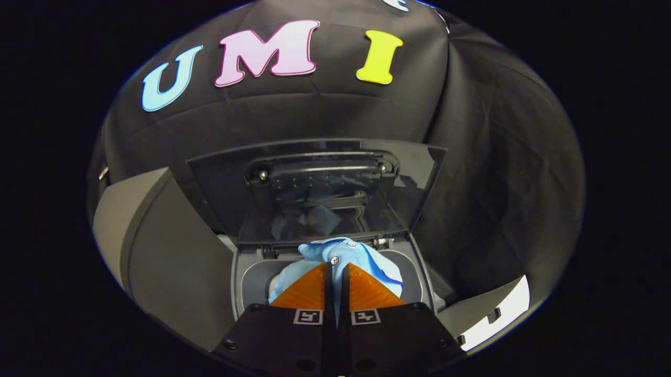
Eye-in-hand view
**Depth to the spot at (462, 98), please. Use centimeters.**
46

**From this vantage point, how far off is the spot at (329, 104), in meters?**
0.57

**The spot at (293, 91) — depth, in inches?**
19

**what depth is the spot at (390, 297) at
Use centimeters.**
8

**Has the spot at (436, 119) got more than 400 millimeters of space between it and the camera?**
Yep

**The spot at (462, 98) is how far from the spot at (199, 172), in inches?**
35

